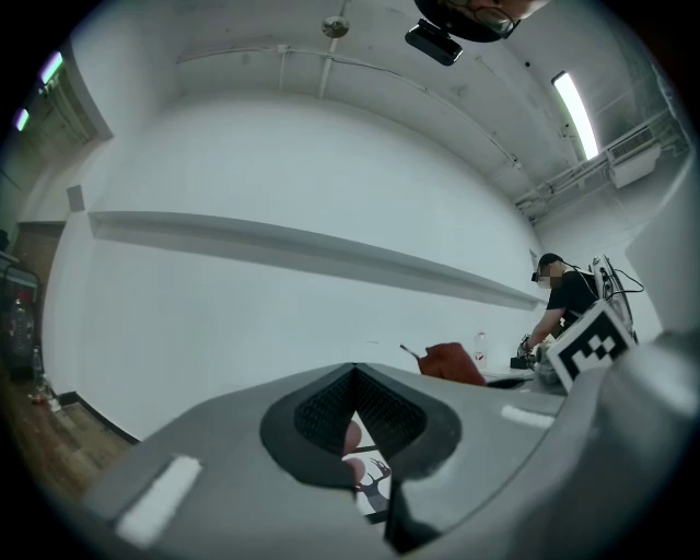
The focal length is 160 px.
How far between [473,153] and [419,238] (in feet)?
5.50

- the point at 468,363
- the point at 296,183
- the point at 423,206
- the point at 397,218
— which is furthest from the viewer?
the point at 423,206

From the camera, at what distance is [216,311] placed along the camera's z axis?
0.63m

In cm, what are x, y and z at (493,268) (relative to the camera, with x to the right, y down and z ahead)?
(118.4, -9.2, 112.8)

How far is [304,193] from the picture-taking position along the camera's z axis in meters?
0.74

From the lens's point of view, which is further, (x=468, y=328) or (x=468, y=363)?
(x=468, y=328)

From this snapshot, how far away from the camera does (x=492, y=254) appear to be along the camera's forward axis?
1175 mm

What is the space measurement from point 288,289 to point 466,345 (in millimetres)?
1256

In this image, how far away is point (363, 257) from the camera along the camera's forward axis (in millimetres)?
906

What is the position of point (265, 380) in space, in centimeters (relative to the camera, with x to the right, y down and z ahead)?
(-39.0, 45.4, 62.5)

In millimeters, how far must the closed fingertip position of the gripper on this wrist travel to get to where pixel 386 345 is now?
813

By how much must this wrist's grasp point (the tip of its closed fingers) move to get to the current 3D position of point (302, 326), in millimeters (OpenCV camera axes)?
(-240, 167, 630)

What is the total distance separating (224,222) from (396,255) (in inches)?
33.94

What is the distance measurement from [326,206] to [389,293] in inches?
22.68

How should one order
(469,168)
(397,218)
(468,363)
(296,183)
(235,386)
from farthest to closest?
(469,168)
(397,218)
(296,183)
(235,386)
(468,363)

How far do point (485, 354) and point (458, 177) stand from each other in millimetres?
1617

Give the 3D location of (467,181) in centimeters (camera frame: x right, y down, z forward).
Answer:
(120.8, -103.3, 136.5)

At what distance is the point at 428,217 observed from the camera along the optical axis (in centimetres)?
97.3

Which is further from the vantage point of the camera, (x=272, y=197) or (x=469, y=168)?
(x=469, y=168)

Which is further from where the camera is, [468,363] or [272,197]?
[272,197]

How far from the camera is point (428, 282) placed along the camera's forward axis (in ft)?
3.36

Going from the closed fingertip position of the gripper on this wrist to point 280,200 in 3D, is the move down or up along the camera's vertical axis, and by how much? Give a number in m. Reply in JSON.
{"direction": "up", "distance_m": 0.421}

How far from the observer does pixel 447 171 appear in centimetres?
126.5

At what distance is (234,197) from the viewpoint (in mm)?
623

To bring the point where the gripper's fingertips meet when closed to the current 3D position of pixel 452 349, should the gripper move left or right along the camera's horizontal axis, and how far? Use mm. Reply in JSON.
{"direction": "right", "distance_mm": 120}

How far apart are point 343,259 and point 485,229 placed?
1.34 metres

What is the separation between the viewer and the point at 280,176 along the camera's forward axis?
71.9cm
